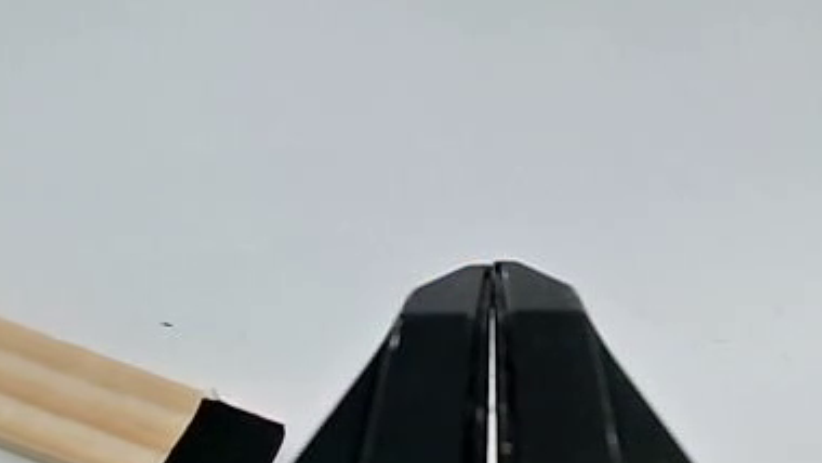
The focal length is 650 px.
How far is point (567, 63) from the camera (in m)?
0.286
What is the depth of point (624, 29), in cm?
31.3
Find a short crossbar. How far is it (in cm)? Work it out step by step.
Location: (20, 386)
Endpoints: (8, 448), (49, 338)
Size in the image = √((49 - 8)² + (448 - 338)²) = 117 px
Physical size ≈ 2.6 cm
Depth = focal length × physical size / size in the image = 650 × 2.6 / 117 = 14.4 cm
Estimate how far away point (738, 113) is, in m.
0.292
